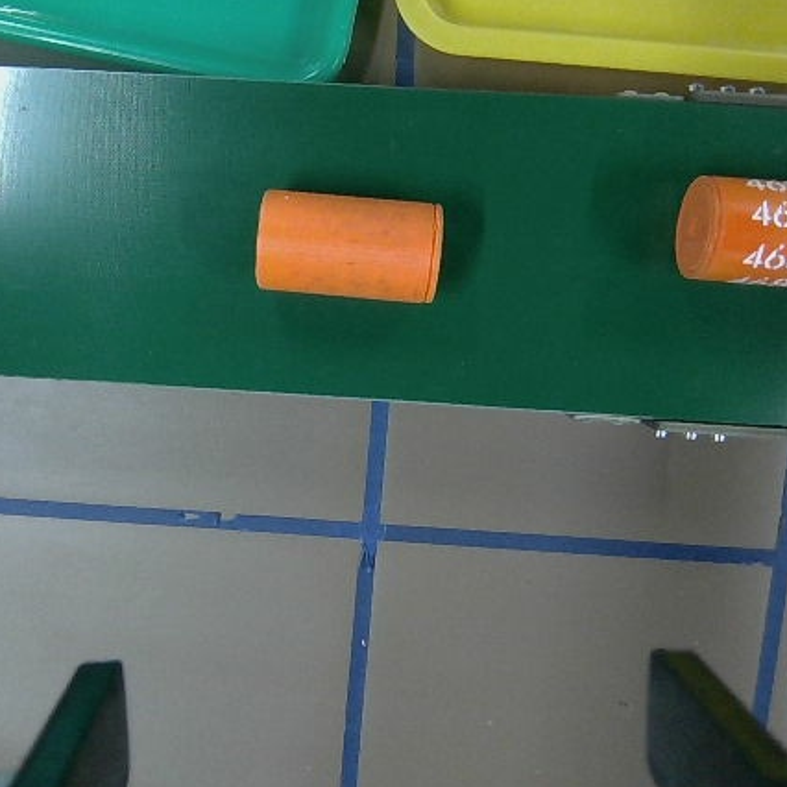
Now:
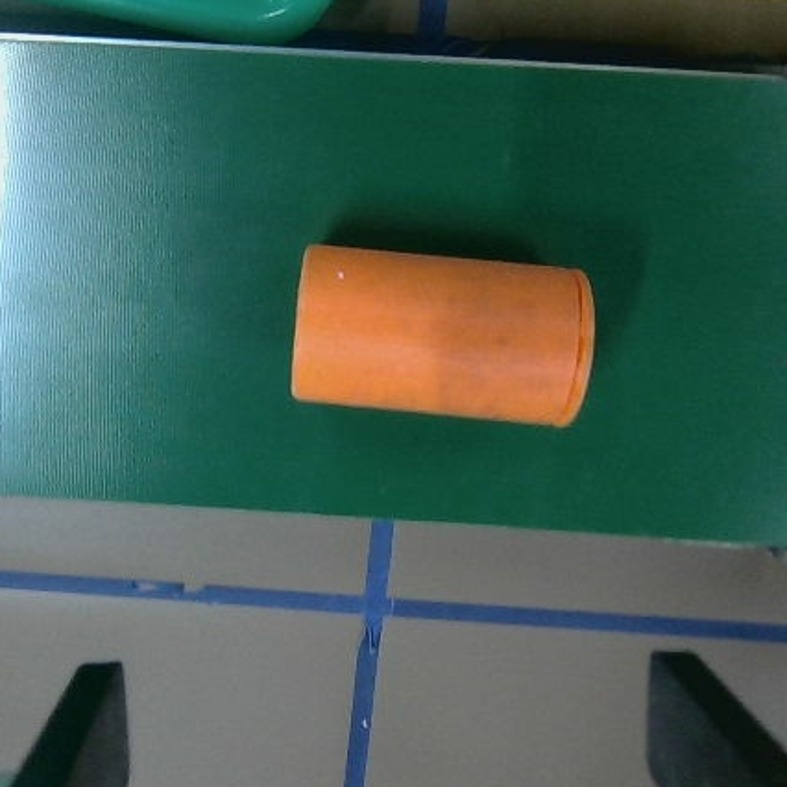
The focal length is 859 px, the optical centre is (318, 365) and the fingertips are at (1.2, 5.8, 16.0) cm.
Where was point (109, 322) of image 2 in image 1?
[140, 256]
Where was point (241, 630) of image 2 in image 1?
[264, 554]
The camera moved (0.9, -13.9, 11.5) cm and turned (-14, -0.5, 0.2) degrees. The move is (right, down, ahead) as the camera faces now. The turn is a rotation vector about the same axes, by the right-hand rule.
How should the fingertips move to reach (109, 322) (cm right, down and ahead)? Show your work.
Same point in image 1: (140, 256)
Lens distortion: small
Corrected for the turn = (140, 256) rotated by (14, 0.5, -0.2) degrees = (136, 32)
Shift in y = 32 - 322 = -290 px
Pixels from centre = 32 - 365 = -333 px
Depth = (focal length · move down - pixels from centre · move ahead) / shift = (859 · (-13.9) - (-333) · 11.5) / (-290) = (-11940.1 - (-3829.5)) / (-290) = -8110.6 / (-290) = 28.0 cm
Right of the camera = (x - centre x) · depth / focal length = (109 - 318) · 28.0 / 859 = -6.8 cm
Down from the camera = (y - centre y) · depth / focal length = (322 - 365) · 28.0 / 859 = -1.4 cm
From the fingertips = (right, down, depth) - fingertips = (-6.8, -1.4, 28.0) - (1.2, 5.8, 16.0) = (-8.0, -7.2, 12.0) cm
Between the fingers? no
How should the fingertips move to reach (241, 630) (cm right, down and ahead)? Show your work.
Same point in image 1: (264, 554)
Lens distortion: small
Corrected for the turn = (264, 554) rotated by (14, 0.5, -0.2) degrees = (273, 341)
Shift in y = 341 - 630 = -289 px
Pixels from centre = 341 - 365 = -24 px
Depth = (focal length · move down - pixels from centre · move ahead) / shift = (859 · (-13.9) - (-24) · 11.5) / (-289) = (-11940.1 - (-276)) / (-289) = -11664.1 / (-289) = 40.4 cm
Right of the camera = (x - centre x) · depth / focal length = (241 - 318) · 40.4 / 859 = -3.6 cm
Down from the camera = (y - centre y) · depth / focal length = (630 - 365) · 40.4 / 859 = 12.5 cm
From the fingertips = (right, down, depth) - fingertips = (-3.6, 12.5, 40.4) - (1.2, 5.8, 16.0) = (-4.8, 6.7, 24.4) cm
Between the fingers? no
